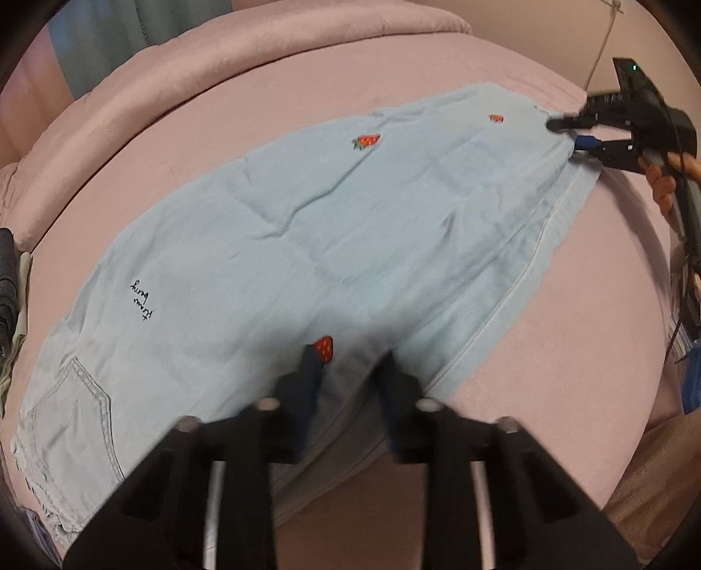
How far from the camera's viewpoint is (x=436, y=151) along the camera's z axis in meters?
0.182

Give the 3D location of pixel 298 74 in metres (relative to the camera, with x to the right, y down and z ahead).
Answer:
(-0.076, -0.301, 0.288)

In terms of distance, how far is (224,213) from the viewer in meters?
0.166

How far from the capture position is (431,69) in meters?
0.287

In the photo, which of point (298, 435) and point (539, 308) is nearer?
point (298, 435)

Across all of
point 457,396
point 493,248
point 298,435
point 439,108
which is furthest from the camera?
point 439,108

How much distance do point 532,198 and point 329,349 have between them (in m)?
0.174

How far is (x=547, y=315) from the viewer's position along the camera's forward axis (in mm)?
130

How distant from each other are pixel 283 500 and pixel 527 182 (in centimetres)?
26.0

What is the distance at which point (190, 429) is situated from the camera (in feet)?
0.204

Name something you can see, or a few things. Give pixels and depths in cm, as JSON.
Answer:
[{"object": "pink bed", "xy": [548, 351], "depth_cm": 12.1}, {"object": "light blue strawberry-print pants", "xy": [307, 245], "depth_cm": 15.1}]

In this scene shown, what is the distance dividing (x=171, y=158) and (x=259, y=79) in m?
0.188

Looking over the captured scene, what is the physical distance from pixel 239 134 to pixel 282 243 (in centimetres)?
16.9

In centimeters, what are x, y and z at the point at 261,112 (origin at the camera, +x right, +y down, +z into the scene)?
(-10.2, -19.6, 24.3)

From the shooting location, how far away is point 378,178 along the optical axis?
171mm

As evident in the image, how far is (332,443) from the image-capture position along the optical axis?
4.41 inches

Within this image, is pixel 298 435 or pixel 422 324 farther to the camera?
pixel 422 324

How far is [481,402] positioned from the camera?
0.376 ft
